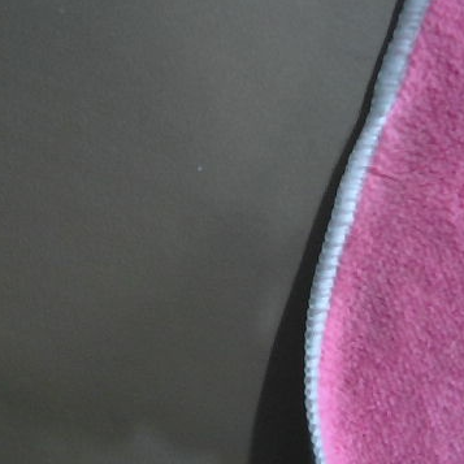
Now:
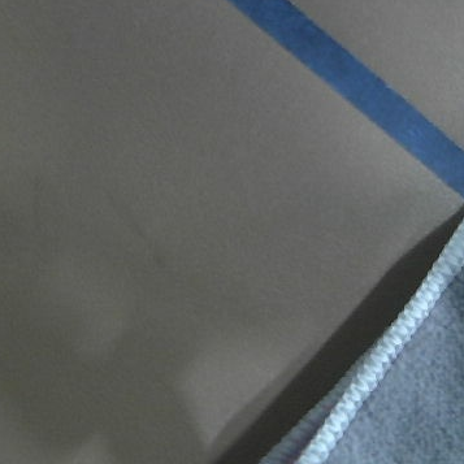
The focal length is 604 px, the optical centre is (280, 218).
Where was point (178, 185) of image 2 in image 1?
out of view
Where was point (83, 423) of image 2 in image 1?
[196, 87]
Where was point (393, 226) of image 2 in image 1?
out of view
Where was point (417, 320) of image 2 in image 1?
out of view
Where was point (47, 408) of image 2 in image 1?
[161, 84]
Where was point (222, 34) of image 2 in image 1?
out of view
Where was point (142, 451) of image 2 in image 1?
[255, 98]
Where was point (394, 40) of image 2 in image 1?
out of view
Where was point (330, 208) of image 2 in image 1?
out of view
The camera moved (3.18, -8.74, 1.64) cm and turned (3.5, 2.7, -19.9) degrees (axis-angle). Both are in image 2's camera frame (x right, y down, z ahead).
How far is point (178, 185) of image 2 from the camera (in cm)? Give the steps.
In image 1: out of view, so can't triangulate
Estimated depth ≈ 15.9 cm
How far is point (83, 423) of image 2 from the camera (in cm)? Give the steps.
In image 1: (196, 87)
Lens distortion: small
Corrected for the turn = (196, 87) rotated by (-3.5, -2.7, 19.9) degrees = (212, 98)
Disparity in y = 98 − 423 = -325 px
Pixels from centre = 98 − 218 = -120 px
Depth = (focal length × move down − pixels from centre × move ahead) ÷ disparity = (604 × (-8.74) − (-120) × 1.64) ÷ (-325) = (-5278.96 − (-196.8)) ÷ (-325) = -5082.16 ÷ (-325) = 15.6 cm
